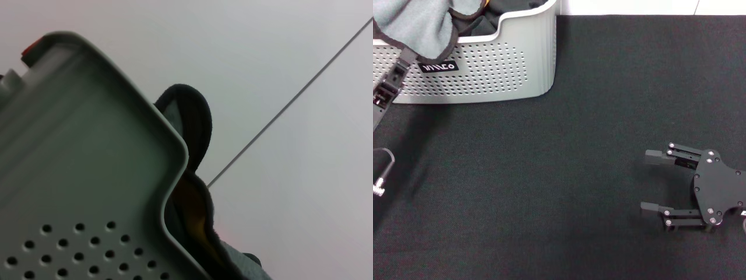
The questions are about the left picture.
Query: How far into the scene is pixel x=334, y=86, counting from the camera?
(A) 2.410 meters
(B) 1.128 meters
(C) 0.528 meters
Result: C
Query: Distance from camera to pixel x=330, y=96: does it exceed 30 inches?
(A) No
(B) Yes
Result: A
